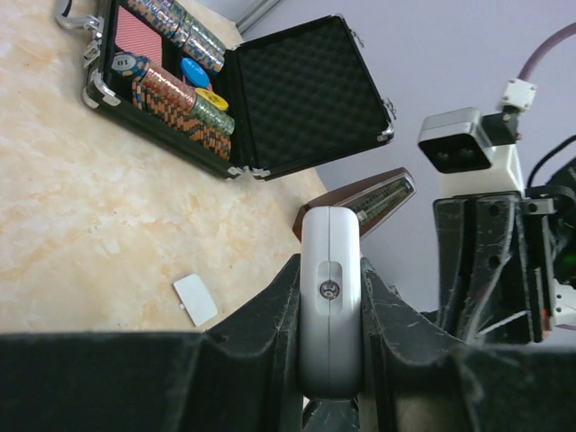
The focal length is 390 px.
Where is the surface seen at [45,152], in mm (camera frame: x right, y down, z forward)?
(-208, -55, 357)

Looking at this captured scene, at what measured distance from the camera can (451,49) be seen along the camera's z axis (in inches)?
30.30

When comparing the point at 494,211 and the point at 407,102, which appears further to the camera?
the point at 407,102

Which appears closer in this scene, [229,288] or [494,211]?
[494,211]

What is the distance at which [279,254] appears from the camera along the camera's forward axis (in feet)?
1.89

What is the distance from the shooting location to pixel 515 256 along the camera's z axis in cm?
23.5

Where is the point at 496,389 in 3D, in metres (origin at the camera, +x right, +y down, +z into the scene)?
(0.018, 0.015, 0.032)

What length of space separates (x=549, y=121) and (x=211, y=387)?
0.86 metres

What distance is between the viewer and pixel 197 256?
44.0 centimetres

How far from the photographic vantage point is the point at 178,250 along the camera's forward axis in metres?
0.42

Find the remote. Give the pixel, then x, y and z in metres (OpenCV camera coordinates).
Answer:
[329, 235], at (0.012, 0.006, 0.111)

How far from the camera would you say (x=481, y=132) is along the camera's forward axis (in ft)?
0.78

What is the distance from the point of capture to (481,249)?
0.767 feet

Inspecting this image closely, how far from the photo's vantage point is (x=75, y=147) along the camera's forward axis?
1.262 ft

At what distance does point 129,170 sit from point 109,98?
0.07m

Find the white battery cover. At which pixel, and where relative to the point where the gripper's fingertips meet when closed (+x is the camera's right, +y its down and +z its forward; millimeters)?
[196, 300], offset (-106, 65, 252)

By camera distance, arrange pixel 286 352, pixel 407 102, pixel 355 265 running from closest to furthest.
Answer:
pixel 286 352
pixel 355 265
pixel 407 102

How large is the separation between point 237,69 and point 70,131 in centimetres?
35.3
